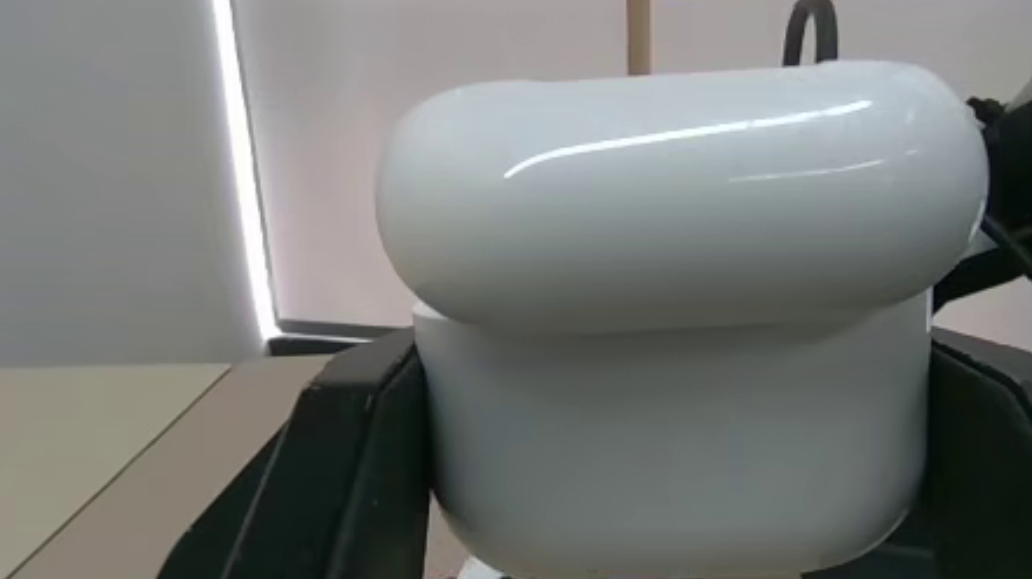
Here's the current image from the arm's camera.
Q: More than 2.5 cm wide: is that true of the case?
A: Yes
